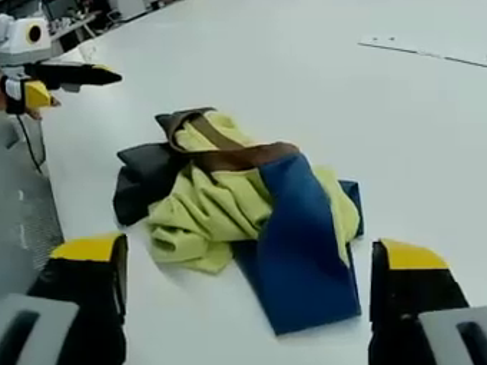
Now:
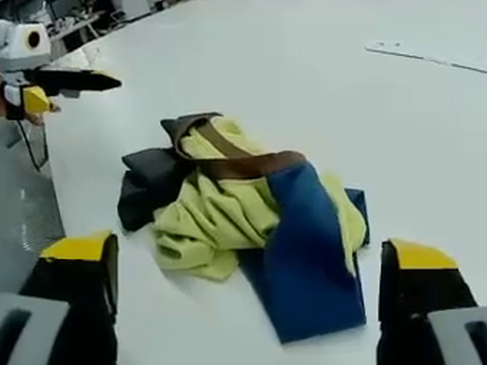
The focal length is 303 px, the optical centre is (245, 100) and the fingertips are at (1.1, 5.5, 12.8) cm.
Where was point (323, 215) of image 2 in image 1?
[316, 205]
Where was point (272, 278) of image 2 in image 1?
[266, 270]
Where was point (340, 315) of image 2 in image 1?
[334, 306]
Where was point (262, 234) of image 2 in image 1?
[255, 225]
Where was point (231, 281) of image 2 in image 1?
[225, 273]
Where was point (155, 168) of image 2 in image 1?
[150, 163]
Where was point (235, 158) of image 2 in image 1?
[228, 149]
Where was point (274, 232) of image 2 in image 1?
[267, 223]
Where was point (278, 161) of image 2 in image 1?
[270, 152]
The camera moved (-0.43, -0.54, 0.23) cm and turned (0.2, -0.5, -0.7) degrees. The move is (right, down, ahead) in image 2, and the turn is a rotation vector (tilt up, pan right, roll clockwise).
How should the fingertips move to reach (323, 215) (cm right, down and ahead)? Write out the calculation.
Match in image 1: (316, 205)
Lens distortion: too large to triangulate
Estimated depth ≈ 17.4 cm
Right of the camera ≈ 4.9 cm
Down from the camera ≈ 7.1 cm
From the fingertips = (right, down, depth) - fingertips = (4.9, 7.1, 17.4) - (1.1, 5.5, 12.8) = (3.8, 1.6, 4.6) cm
Would the fingertips close on that exact spot? no
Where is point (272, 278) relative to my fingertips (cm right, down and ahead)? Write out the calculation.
Match in image 1: (266, 270)
Lens distortion: too large to triangulate
Estimated depth ≈ 17.5 cm
Right of the camera ≈ 1.8 cm
Down from the camera ≈ 11.8 cm
From the fingertips = (right, down, depth) - fingertips = (1.8, 11.8, 17.5) - (1.1, 5.5, 12.8) = (0.7, 6.3, 4.7) cm
Would the fingertips close on that exact spot? no
